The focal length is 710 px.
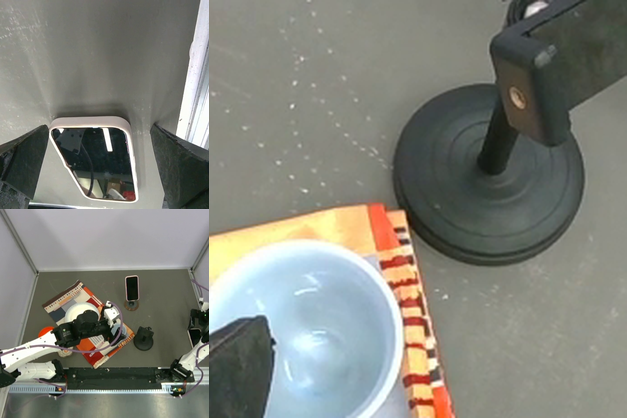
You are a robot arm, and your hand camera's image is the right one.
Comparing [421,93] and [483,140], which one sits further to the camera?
[421,93]

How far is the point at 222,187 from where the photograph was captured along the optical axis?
41.7 centimetres

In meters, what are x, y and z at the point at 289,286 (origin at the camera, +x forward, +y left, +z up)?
(0.326, 0.058, -0.036)

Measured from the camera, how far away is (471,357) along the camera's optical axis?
0.387 meters

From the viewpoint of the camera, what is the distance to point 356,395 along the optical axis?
1.030ft

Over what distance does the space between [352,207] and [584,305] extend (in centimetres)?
14.2

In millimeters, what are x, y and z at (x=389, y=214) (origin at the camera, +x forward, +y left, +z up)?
(396, 16, -3)

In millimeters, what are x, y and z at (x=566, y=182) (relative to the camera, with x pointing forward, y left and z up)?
(409, -87, 16)

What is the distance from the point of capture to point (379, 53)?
45.1 centimetres

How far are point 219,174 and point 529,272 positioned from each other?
0.189 m

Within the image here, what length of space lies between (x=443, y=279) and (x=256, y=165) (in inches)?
5.04

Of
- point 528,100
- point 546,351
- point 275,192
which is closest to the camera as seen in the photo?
point 528,100

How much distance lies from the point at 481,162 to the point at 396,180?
0.168 ft

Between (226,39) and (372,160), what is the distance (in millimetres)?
122

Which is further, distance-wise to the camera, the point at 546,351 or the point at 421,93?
the point at 421,93

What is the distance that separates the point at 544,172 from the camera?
40.7cm

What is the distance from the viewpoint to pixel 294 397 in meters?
0.348

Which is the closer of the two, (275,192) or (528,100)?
(528,100)

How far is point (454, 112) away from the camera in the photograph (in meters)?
0.422

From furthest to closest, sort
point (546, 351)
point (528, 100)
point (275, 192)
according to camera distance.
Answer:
point (275, 192), point (546, 351), point (528, 100)

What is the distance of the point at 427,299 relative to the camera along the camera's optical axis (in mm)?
397

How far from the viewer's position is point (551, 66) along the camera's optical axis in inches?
8.42
